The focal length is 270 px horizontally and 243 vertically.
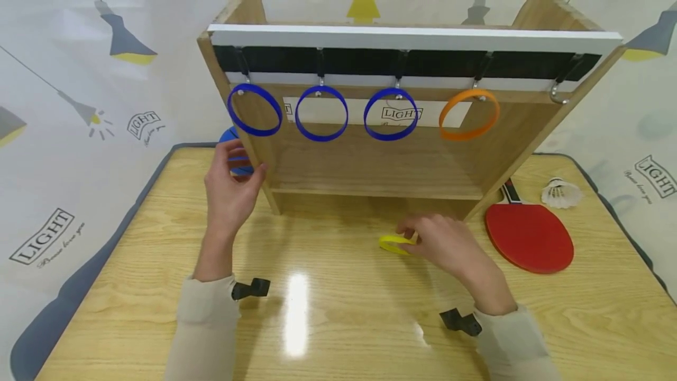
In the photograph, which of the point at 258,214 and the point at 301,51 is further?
the point at 258,214

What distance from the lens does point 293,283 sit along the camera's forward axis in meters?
0.46

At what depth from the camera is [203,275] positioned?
1.099 ft

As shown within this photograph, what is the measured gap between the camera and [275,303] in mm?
444

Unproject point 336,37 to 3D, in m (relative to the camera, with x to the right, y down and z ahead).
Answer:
(-0.002, -0.156, 0.244)

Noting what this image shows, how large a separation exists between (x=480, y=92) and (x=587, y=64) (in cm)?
9.4

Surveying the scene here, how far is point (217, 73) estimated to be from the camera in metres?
0.28

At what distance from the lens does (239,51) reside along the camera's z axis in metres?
0.26

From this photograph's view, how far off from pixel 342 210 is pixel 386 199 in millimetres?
100

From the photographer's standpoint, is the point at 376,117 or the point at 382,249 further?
the point at 376,117

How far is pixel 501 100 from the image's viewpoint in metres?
0.29

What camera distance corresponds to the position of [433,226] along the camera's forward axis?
37.2 cm

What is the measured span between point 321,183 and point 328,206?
4.17 inches

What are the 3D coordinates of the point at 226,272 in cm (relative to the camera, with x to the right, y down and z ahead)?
(-15.0, 12.3, 35.7)

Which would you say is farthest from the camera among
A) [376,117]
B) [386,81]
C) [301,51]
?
[376,117]

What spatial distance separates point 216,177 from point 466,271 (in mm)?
347

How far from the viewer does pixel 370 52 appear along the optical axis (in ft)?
0.83

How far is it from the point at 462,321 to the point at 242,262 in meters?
0.37

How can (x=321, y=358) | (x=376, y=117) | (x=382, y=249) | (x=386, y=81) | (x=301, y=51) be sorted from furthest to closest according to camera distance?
(x=376, y=117) > (x=382, y=249) > (x=321, y=358) > (x=386, y=81) > (x=301, y=51)

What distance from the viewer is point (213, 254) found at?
34.0 cm

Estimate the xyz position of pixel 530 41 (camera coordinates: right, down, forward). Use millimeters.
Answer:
(175, -151, 241)

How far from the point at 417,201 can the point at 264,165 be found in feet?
1.08
